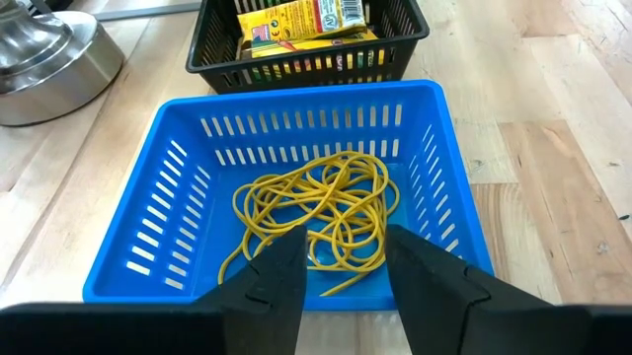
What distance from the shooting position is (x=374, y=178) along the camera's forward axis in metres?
0.189

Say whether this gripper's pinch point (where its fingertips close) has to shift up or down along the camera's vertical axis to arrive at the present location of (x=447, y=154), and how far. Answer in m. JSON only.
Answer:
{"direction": "up", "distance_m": 0.031}

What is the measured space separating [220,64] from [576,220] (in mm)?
226

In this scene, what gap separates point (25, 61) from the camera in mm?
255

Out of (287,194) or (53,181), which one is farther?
(53,181)

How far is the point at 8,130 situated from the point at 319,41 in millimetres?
278

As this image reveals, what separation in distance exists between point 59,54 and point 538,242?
374 mm

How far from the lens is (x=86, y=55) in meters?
0.272

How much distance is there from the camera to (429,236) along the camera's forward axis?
0.519 feet

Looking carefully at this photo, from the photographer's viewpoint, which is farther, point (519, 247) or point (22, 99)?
point (22, 99)

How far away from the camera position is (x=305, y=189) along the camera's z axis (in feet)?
0.625

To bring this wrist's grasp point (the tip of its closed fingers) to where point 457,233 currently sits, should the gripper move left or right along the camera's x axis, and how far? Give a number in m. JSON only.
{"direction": "right", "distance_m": 0.046}

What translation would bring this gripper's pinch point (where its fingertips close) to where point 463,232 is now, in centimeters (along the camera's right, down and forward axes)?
(4.6, 0.1, 1.4)

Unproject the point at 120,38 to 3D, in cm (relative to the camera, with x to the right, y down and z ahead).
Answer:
(-21.1, -15.2, 33.8)

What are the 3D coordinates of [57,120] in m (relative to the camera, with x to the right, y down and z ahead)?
(-0.226, -0.052, 0.273)

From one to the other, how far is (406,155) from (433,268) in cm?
13.1

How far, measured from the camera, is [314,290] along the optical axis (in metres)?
0.165

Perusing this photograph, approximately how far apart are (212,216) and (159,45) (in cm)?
22.3

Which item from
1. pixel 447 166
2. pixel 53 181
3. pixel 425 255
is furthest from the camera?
pixel 53 181

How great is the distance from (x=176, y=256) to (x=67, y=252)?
0.089 metres

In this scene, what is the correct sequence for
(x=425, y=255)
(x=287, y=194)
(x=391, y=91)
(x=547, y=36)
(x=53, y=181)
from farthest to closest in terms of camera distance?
(x=547, y=36)
(x=53, y=181)
(x=287, y=194)
(x=391, y=91)
(x=425, y=255)

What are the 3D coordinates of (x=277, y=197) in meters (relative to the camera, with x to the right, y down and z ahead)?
(-0.024, 0.010, 0.187)

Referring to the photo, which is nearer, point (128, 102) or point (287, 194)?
point (287, 194)

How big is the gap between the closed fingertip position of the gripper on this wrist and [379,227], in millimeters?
66

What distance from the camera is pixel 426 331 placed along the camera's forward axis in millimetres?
76

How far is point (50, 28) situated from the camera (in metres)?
0.275

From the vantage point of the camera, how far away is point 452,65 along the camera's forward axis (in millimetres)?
255
